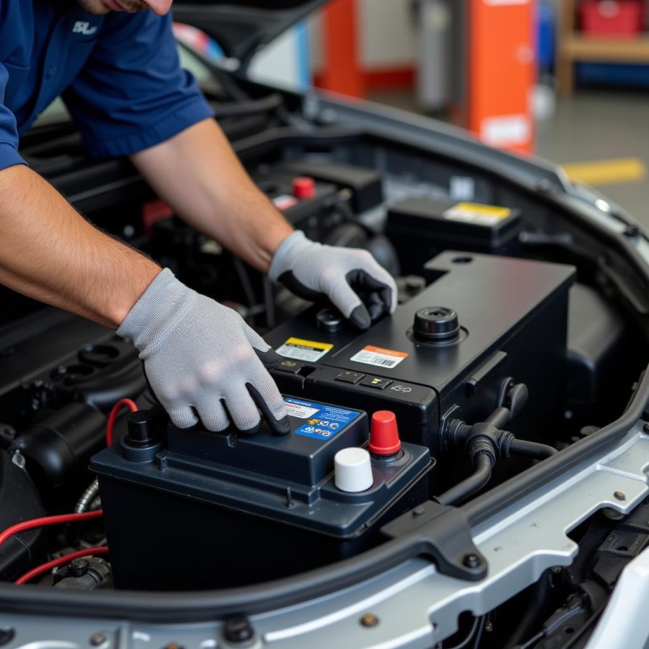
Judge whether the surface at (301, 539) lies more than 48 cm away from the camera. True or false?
true

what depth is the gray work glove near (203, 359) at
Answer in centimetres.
120.0

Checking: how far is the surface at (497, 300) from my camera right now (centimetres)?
140.8

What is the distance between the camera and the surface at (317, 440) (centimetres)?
115.3

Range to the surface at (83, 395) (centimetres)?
144.4

